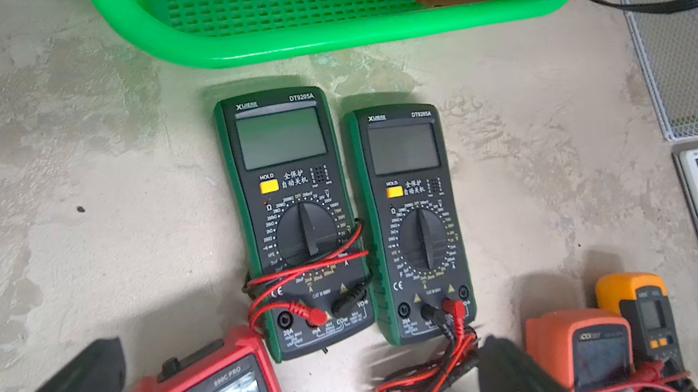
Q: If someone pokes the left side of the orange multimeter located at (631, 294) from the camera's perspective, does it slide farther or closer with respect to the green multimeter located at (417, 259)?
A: farther
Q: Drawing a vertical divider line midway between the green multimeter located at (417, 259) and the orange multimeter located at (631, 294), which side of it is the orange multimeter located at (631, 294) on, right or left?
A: right
